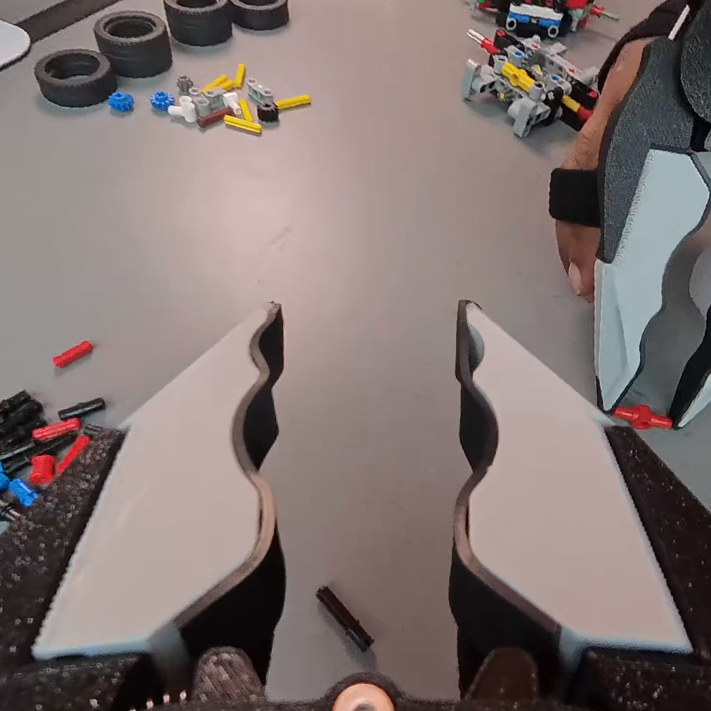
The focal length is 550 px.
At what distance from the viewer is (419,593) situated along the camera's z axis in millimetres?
183

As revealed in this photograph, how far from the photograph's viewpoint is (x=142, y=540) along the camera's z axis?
7.4cm

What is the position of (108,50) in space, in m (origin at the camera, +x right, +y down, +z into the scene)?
(-0.150, -0.185, 0.349)

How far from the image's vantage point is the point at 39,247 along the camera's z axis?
0.889ft

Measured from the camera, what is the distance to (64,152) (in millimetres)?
314

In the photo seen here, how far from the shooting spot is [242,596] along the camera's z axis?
0.223 ft

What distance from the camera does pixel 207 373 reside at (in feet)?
0.354

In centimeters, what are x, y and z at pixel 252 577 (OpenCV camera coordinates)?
(-1.3, 2.8, 6.9)

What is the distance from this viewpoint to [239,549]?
0.237ft

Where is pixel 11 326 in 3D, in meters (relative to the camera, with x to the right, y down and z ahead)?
(-0.146, -0.011, 0.243)

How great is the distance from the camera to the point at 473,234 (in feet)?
0.954

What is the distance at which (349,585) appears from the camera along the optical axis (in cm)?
18.4
